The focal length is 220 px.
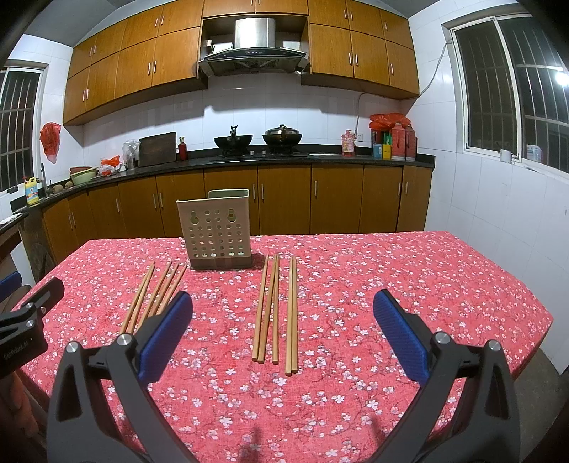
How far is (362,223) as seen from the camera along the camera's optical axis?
1.706 m

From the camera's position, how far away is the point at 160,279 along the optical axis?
361 mm

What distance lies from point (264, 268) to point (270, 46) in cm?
183.4

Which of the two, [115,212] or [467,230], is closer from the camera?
[467,230]

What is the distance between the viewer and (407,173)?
1580 mm

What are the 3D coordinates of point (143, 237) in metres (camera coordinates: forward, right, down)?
(1.513, -1.138, 0.044)

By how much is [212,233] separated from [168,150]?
1843 millimetres

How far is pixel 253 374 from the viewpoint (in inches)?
8.12

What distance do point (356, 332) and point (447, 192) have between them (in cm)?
181.7

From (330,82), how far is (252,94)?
725mm

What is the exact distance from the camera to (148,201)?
4.629ft

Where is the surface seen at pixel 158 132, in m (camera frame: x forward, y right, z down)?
(1.718, -1.222, -0.971)

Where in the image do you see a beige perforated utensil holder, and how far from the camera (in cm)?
(217,229), 38.5 cm

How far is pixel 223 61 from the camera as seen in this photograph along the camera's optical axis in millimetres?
1264

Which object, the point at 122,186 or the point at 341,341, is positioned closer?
the point at 341,341

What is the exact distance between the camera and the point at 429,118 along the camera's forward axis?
148.9 cm

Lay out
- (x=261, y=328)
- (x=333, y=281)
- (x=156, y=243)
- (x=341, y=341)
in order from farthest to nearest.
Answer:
(x=156, y=243) → (x=333, y=281) → (x=261, y=328) → (x=341, y=341)

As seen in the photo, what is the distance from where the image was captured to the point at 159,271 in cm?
39.6
